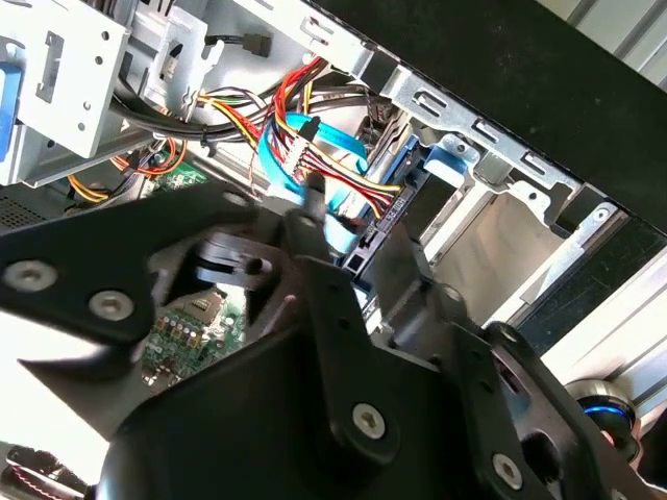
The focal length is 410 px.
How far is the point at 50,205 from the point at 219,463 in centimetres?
37.5

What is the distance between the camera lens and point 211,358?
417mm

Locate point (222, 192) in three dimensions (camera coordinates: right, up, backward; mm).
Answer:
(-29, 15, -109)

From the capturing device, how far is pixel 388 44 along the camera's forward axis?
0.135 meters

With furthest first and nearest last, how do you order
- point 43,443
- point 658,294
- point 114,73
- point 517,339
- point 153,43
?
point 658,294 → point 153,43 → point 114,73 → point 517,339 → point 43,443

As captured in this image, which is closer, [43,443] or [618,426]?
[43,443]

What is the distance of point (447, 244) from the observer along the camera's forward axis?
0.343m

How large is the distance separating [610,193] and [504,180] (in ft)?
0.125

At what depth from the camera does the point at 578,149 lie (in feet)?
0.463

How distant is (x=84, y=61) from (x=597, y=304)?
22.7cm

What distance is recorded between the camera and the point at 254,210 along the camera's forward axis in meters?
0.110

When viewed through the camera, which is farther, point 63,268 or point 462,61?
point 462,61

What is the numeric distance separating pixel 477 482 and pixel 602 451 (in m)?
0.042

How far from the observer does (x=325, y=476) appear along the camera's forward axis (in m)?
0.061

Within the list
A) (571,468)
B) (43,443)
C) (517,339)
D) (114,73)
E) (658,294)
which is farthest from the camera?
(658,294)

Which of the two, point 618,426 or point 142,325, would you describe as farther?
point 618,426

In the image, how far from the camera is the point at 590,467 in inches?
3.22

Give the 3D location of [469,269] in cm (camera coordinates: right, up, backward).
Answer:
(9.6, -1.5, -28.7)

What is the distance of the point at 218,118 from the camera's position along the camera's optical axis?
28.6 centimetres

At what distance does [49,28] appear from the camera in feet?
0.521

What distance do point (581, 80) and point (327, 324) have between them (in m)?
0.119

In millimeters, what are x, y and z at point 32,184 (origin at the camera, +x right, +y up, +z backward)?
(-149, 31, -203)

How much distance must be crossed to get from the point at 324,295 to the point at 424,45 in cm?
9.5
